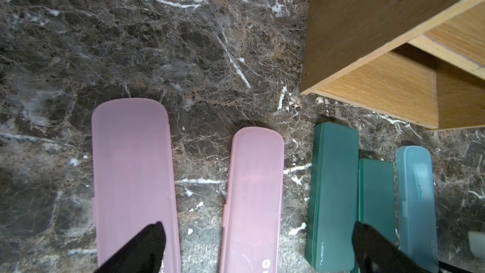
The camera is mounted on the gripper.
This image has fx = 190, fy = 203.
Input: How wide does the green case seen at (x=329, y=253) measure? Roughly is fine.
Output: Maybe 72 mm.
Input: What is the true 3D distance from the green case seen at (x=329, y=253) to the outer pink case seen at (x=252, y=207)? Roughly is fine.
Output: I get 124 mm.
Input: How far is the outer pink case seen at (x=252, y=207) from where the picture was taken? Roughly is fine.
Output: It's 243 mm away.
